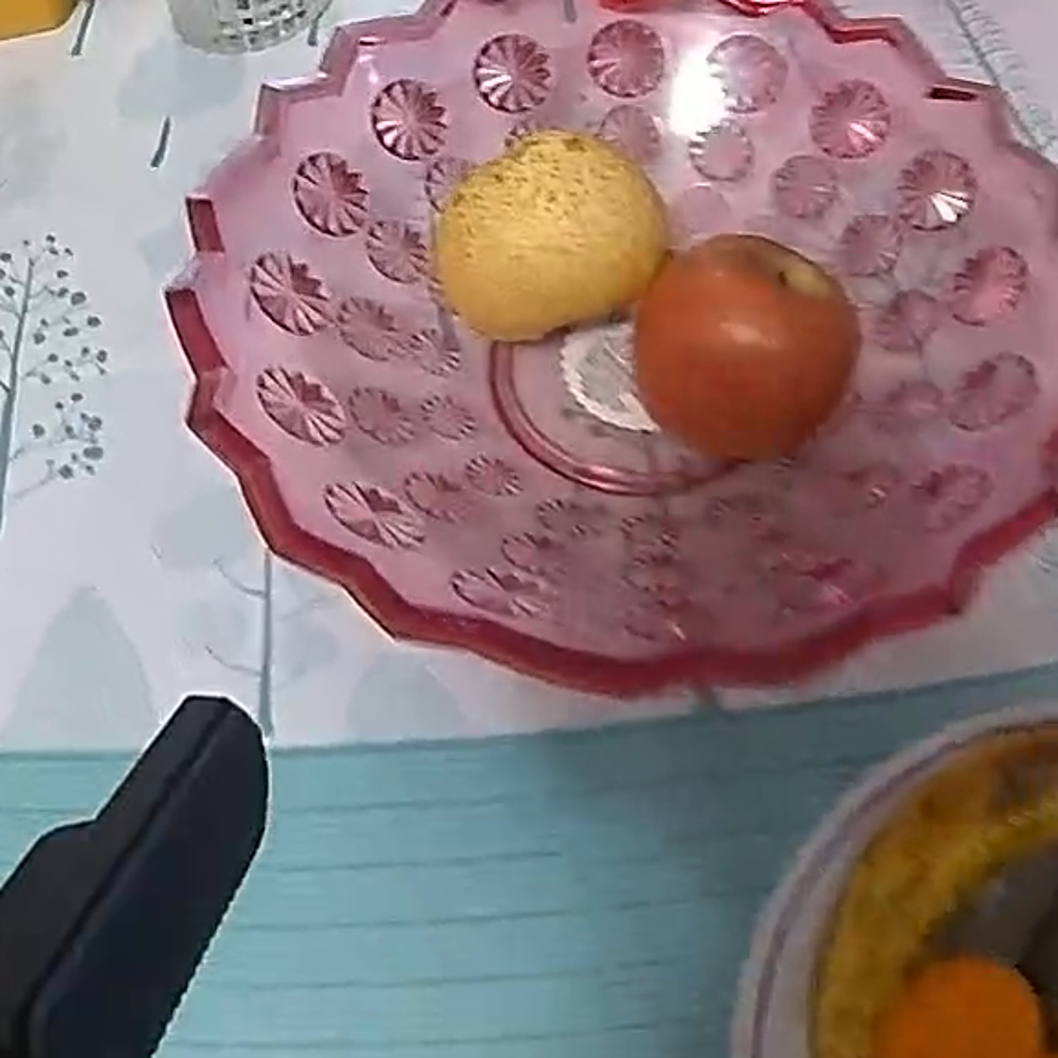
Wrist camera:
Left/right direction to push the yellow pear to the red apple: right.
In this photo, the way the banana must go, left or right, to reach the yellow pear is left.
The answer for where the banana is vertically in the image relative to the red apple is down.
In image terms, the vertical direction the banana must move to reach the yellow pear is up.
